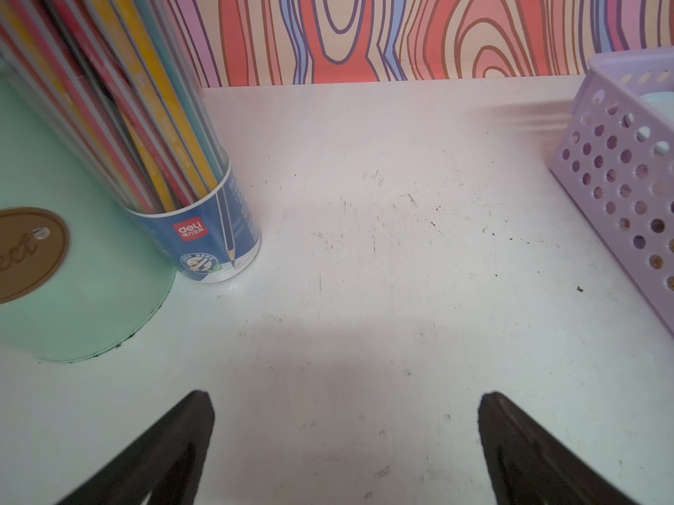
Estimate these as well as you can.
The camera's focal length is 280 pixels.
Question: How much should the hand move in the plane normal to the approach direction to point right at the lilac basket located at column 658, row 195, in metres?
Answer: 0.186 m to the right, then 0.039 m up

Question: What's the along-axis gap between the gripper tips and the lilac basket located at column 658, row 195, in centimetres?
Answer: Approximately 9.9 cm

